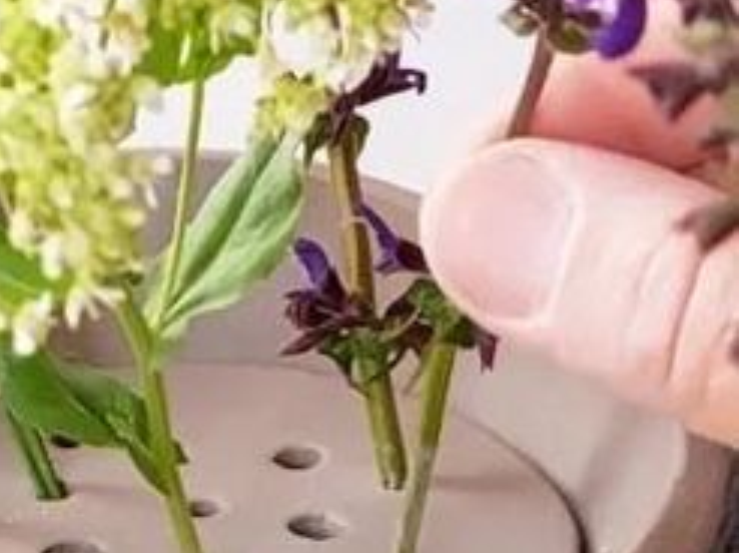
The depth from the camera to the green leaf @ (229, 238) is 68 cm.
